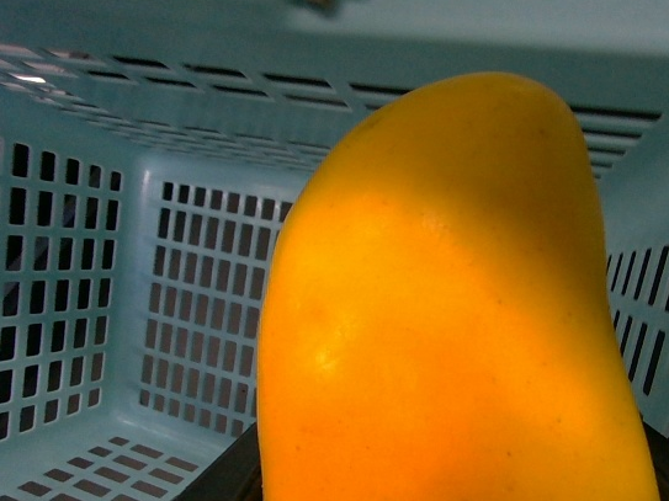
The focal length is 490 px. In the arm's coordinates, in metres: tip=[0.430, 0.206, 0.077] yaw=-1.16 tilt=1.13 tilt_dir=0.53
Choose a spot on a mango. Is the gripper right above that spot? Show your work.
Mango: at (455, 346)
Going straight down, the gripper lands at: (433, 400)
Error right in the picture ≈ 0.009 m
Error up in the picture ≈ -0.008 m (measured parallel to the ground, though from here the point appears above the landing spot)
Picture right, in the arm's axes = (cos(yaw), sin(yaw)) = (cos(-1.16), sin(-1.16)) = (0.399, -0.917)
Picture up, in the arm's axes = (-sin(yaw), cos(yaw)) = (0.917, 0.399)
Move = error right × picture right + error up × picture up = 0.009 × (0.399, -0.917) + (-0.008) × (0.917, 0.399) = (-0.004, -0.011) m
Goal = tip + move = (0.430, 0.206) + (-0.004, -0.011) = (0.426, 0.195) m
Length of the move = √((-0.004)² + (-0.011)²) = 0.012 m
Lined up (within 0.02 m)? 0.012 < 0.02, so yes
